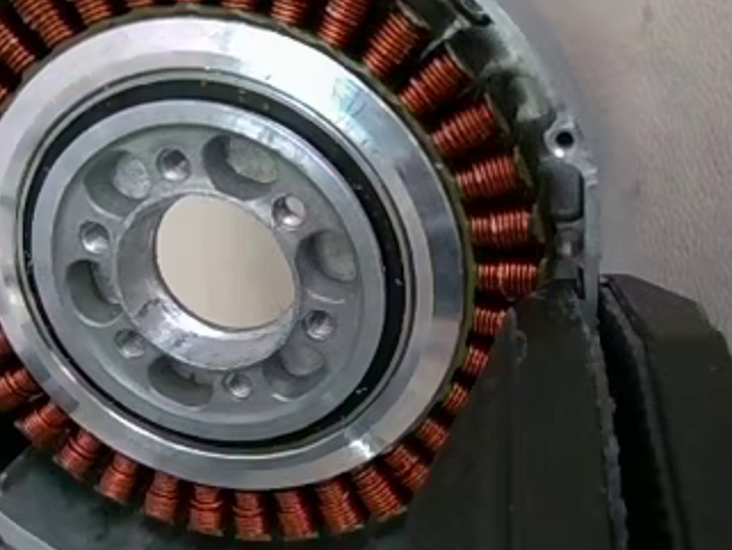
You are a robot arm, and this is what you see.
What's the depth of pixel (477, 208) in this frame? Around 0.101 metres.
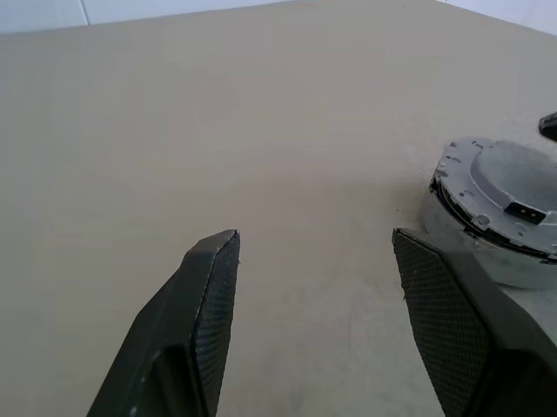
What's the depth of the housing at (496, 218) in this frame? Around 0.174 metres.
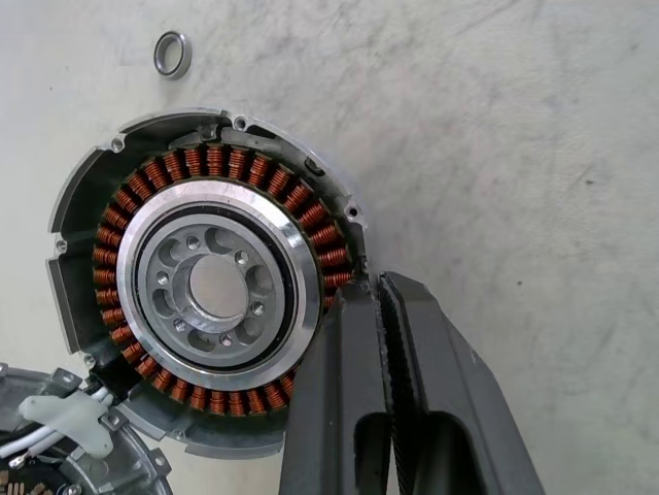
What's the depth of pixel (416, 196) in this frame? Around 0.142 metres.
